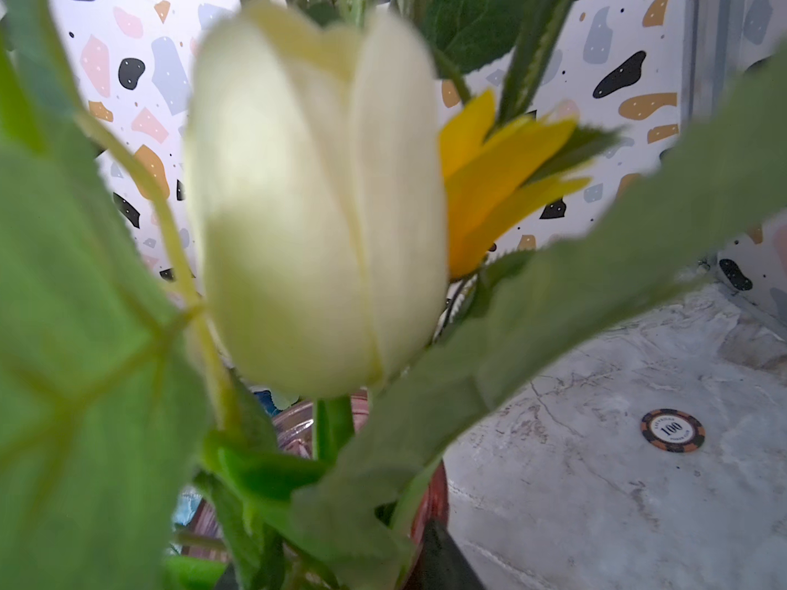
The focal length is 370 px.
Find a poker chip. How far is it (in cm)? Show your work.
Position in the image: (673, 430)
Opposite edges: (665, 451), (679, 410)
Apparent size = sqrt((679 - 665)**2 + (451 - 410)**2) = 43 px
True size ~ 3.7 cm
Distance from the camera = focal length * true size / apparent size = 370 * 3.7 / 43 = 31.8 cm
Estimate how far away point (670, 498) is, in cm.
26.9
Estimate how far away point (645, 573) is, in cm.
24.4
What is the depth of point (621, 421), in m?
0.324
